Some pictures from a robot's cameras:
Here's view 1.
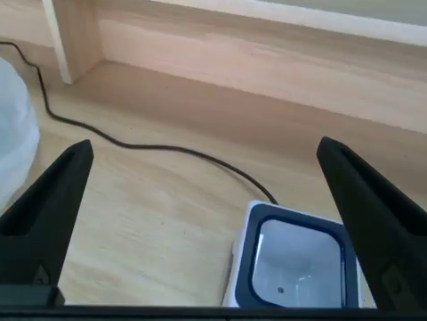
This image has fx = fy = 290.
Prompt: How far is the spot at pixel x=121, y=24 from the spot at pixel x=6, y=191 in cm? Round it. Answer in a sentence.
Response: The direct distance between the spot at pixel x=121, y=24 and the spot at pixel x=6, y=191 works out to 35 cm.

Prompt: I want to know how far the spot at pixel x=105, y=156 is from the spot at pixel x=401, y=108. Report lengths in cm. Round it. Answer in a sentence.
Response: The estimated distance from the spot at pixel x=401, y=108 to the spot at pixel x=105, y=156 is 45 cm.

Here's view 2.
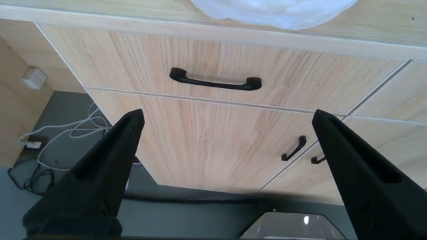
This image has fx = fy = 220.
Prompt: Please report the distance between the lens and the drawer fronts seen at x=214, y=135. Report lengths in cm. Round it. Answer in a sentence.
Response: Seen from the camera, the drawer fronts seen at x=214, y=135 lie at a depth of 46 cm.

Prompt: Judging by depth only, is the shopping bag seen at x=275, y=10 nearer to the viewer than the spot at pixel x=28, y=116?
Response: yes

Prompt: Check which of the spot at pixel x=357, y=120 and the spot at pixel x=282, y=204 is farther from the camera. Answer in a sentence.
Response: Between the spot at pixel x=282, y=204 and the spot at pixel x=357, y=120, the one that lies farther from the camera is the spot at pixel x=282, y=204.

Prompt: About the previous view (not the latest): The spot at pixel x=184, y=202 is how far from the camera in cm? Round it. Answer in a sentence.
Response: Along the camera's viewing axis, the spot at pixel x=184, y=202 is 34 cm out.

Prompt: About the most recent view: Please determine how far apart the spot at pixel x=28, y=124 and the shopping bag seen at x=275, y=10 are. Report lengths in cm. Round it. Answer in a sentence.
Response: The shopping bag seen at x=275, y=10 lies at a distance from the spot at pixel x=28, y=124 of about 116 cm.

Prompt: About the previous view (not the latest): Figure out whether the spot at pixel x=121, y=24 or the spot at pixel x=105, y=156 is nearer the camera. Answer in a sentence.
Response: Of the spot at pixel x=105, y=156 and the spot at pixel x=121, y=24, the camera is closer to the spot at pixel x=105, y=156.

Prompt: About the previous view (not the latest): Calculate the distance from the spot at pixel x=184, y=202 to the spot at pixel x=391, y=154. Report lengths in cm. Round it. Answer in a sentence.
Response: The spot at pixel x=184, y=202 and the spot at pixel x=391, y=154 are 33 cm apart.

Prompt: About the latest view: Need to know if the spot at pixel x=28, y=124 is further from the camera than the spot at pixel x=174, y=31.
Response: yes

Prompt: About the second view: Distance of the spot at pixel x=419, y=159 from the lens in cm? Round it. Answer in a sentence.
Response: Relative to the camera, the spot at pixel x=419, y=159 sits at a depth of 47 cm.

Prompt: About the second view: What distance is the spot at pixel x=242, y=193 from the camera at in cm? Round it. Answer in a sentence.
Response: Looking through the camera, the spot at pixel x=242, y=193 is about 90 cm away.

